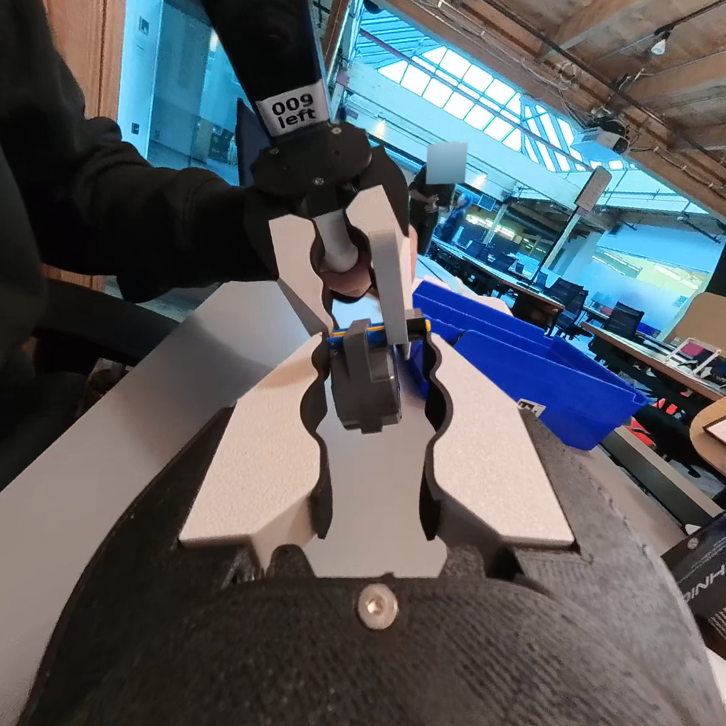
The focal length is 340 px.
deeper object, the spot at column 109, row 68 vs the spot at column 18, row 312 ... The spot at column 109, row 68.
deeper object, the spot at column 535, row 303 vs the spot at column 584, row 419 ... The spot at column 535, row 303.
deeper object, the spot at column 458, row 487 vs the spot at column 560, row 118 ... The spot at column 560, row 118.
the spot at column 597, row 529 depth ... 2.4 in.
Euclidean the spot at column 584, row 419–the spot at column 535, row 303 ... 140.4 in.
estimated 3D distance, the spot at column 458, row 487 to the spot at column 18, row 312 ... 10.8 in.
